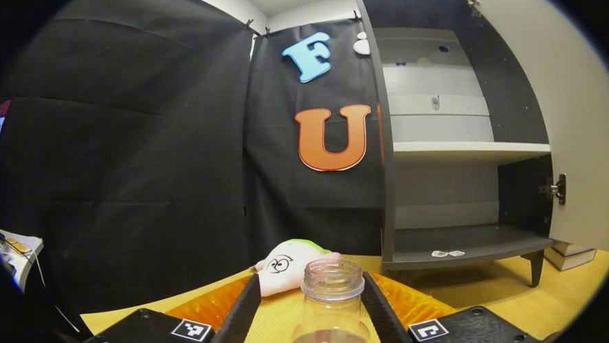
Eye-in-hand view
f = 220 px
i need the depth for point (371, 222)
Answer:
0.767 meters
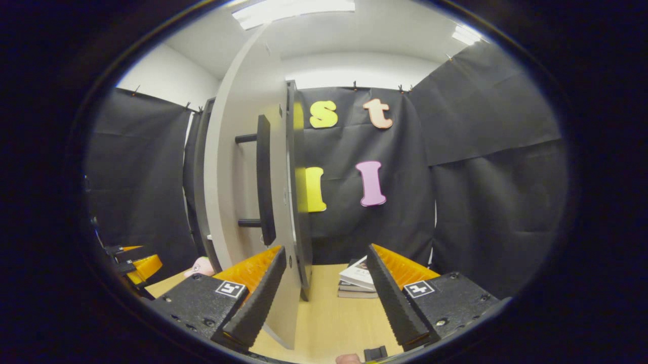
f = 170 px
i need the depth for point (340, 63)
Answer:
0.920 meters
